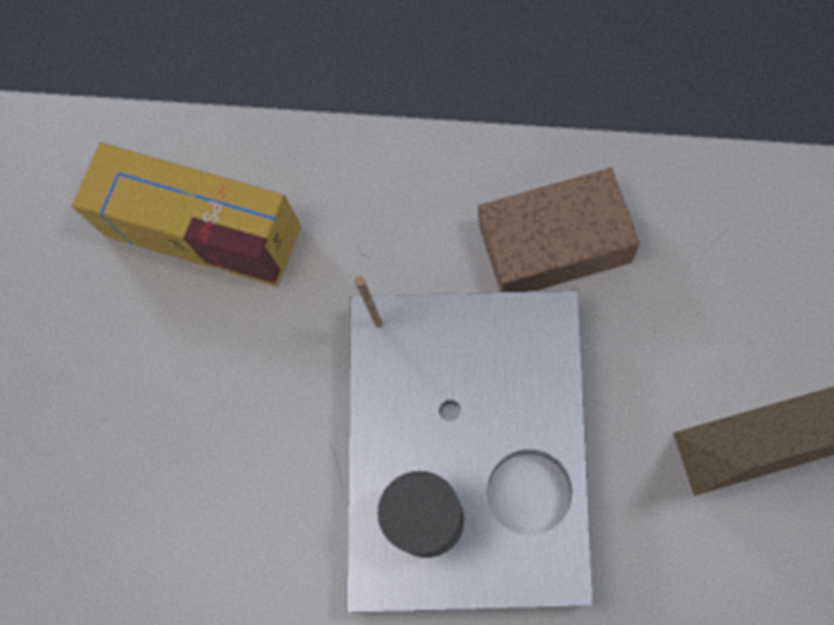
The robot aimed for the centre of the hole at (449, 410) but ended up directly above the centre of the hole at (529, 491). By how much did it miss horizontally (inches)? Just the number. 2.0
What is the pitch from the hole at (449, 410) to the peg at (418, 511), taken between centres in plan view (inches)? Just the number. 2.0
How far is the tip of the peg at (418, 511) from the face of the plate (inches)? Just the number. 1.6
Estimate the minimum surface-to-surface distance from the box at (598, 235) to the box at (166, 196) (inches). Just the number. 3.5
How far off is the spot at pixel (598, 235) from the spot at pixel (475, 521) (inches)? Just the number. 5.7
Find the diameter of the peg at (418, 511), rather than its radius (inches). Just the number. 1.3
